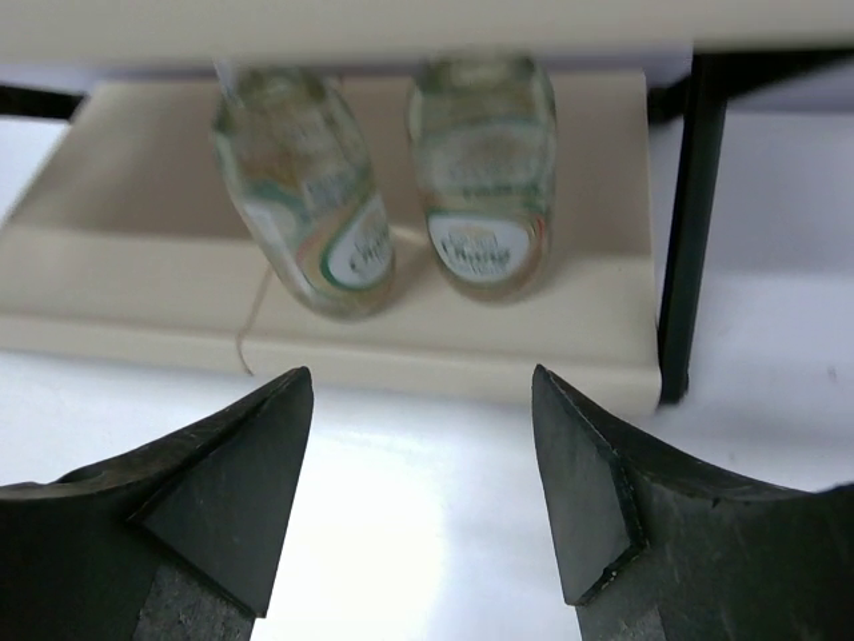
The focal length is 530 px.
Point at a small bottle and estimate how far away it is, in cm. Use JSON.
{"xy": [482, 110], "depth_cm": 19.6}
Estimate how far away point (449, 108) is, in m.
0.198
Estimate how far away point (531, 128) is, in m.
0.205
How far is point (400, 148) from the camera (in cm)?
36.2
